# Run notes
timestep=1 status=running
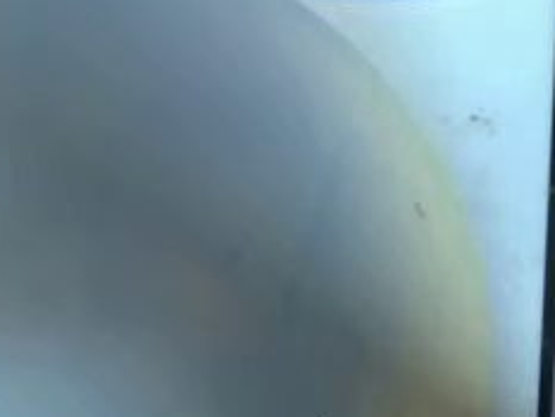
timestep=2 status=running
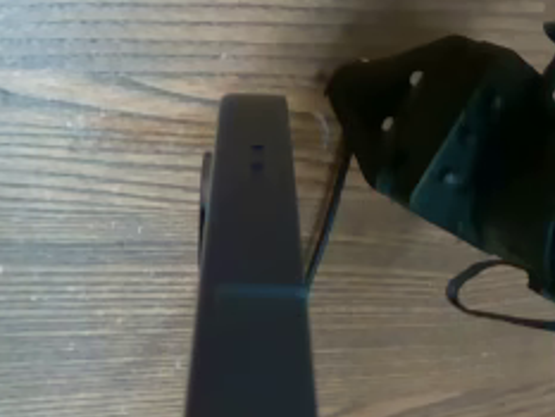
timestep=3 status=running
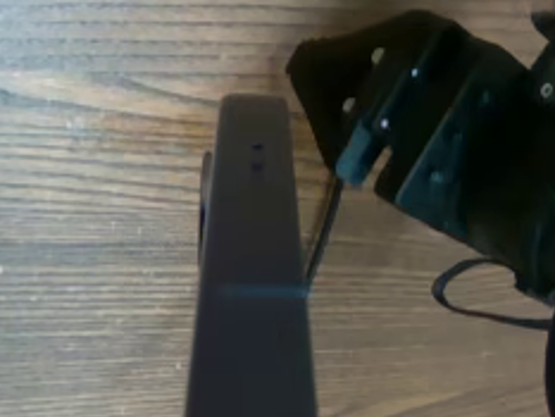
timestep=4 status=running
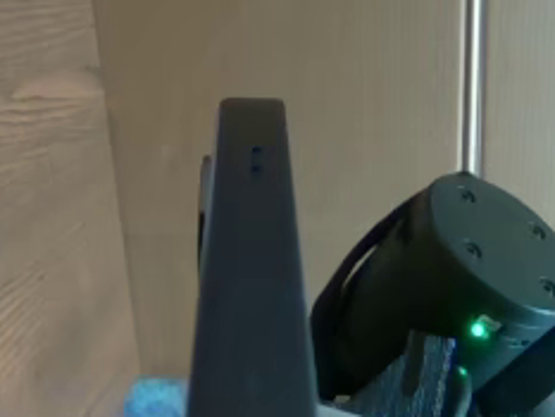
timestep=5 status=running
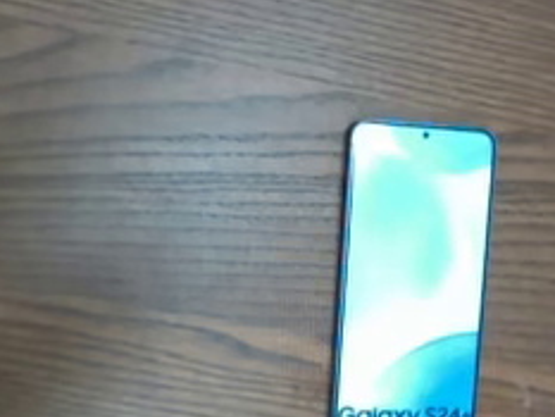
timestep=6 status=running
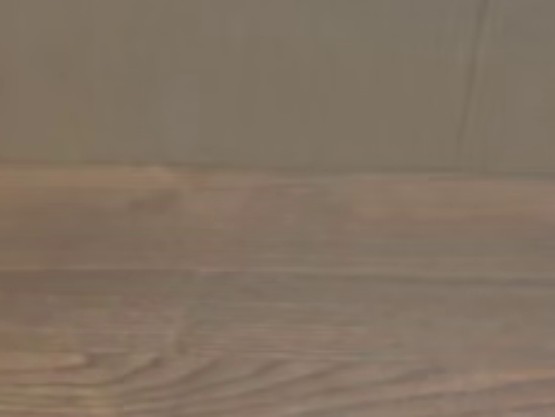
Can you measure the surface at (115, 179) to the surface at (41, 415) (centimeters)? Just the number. 27.1
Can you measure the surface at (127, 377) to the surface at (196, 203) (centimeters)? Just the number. 20.5
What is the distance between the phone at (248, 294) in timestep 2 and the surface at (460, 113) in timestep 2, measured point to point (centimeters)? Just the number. 22.1
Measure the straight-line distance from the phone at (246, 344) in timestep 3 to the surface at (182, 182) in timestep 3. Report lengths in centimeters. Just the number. 28.5
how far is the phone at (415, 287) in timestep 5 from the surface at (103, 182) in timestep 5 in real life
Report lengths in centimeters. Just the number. 16.0
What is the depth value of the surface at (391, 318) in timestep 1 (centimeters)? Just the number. 8.5
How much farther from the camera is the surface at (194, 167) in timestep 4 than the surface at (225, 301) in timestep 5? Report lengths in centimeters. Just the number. 60.8
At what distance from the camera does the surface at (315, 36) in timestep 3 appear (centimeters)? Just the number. 38.3
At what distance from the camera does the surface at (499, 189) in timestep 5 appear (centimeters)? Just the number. 40.8
